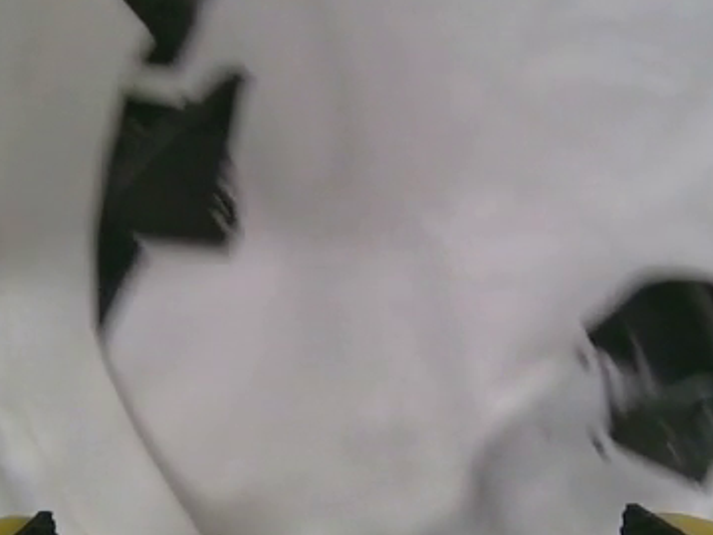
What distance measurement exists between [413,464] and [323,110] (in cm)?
9.5

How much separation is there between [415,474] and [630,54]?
0.13 m

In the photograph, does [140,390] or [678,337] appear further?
[678,337]

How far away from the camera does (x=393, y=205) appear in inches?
8.16

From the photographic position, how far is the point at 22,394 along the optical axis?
18.5 cm

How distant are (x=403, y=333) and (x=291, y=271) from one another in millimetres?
33

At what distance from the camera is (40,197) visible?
191mm

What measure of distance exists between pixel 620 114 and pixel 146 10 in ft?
0.43

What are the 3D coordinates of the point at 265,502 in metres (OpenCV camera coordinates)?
(-0.023, 0.058, 0.193)

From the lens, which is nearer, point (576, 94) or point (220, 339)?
point (220, 339)

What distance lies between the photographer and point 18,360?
185 millimetres

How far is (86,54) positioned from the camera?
19.7 centimetres

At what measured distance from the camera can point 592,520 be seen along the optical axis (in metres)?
0.21

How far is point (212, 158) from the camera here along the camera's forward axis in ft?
0.66

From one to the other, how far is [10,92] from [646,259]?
17.4cm

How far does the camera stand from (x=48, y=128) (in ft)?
0.63

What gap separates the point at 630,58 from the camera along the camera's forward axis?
0.23 m

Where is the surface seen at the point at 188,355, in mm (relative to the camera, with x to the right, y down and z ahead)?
(-42, 22, 193)

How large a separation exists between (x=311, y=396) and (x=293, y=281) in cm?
3.0

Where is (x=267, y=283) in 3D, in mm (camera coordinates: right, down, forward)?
(-23, 4, 199)
